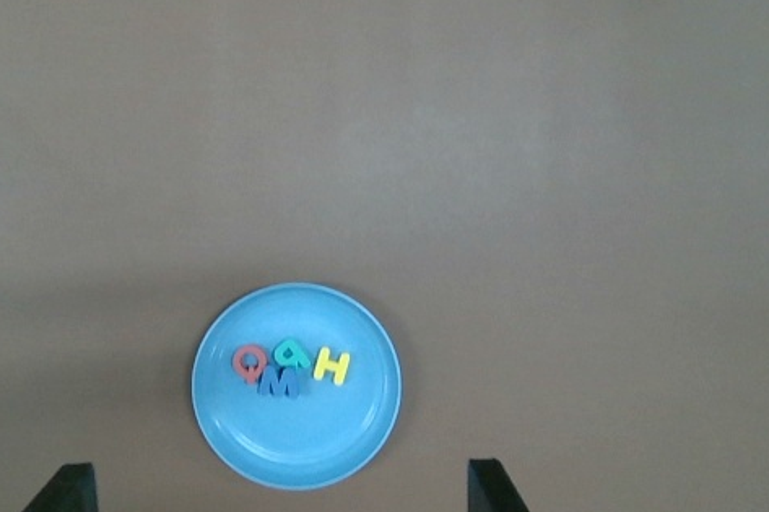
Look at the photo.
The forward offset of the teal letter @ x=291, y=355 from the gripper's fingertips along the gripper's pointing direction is 431 mm.
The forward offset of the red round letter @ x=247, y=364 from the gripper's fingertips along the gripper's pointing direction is 432 mm.
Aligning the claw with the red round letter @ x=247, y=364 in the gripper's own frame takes 59 mm to the left and 111 mm down.
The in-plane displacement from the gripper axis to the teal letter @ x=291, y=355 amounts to 17 mm to the left and 101 mm down.
